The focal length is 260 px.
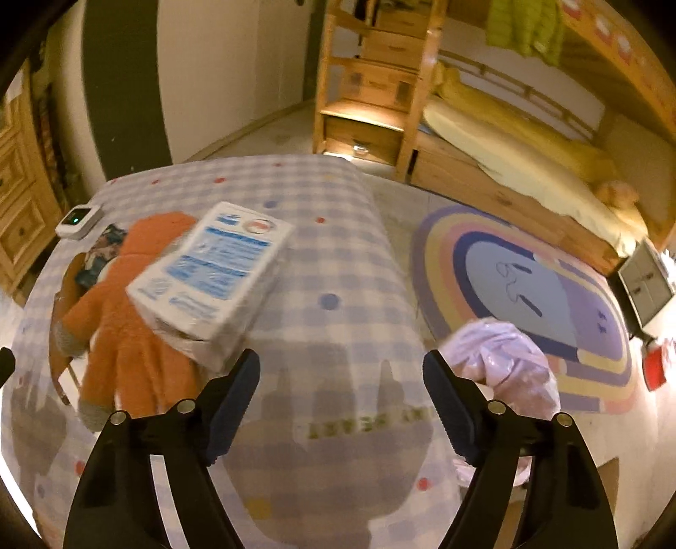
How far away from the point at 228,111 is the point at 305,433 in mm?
1662

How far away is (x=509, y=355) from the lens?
38.4 cm

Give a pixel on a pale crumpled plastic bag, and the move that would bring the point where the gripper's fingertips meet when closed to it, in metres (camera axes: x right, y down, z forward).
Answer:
[503, 368], offset (0.298, 0.112, 0.268)

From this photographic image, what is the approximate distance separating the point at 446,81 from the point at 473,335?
181.4 centimetres

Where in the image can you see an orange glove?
(123, 338)

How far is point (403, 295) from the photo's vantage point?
220mm

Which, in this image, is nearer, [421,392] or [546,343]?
[421,392]

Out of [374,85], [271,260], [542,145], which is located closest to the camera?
[271,260]

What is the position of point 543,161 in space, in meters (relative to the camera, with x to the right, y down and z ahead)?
(1.123, -0.699, 0.991)

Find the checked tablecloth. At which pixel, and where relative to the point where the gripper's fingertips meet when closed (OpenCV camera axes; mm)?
(338, 237), offset (-4, -83, 106)

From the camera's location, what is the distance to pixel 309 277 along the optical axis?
0.200 meters

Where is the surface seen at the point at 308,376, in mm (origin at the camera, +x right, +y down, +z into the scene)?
(-20, 54, 152)

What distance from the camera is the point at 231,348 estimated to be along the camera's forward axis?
14.3 cm

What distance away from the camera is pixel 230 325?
128 mm

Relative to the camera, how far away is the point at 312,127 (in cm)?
157.5

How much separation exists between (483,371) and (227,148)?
5.348 ft

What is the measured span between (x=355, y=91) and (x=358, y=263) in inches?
56.30

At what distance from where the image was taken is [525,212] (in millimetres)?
1004

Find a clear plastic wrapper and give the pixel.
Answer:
(355, 427)

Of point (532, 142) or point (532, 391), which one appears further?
point (532, 142)

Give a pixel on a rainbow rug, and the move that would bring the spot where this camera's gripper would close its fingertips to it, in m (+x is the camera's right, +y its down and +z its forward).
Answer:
(528, 270), offset (0.793, -0.108, 0.766)

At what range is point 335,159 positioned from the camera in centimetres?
34.7
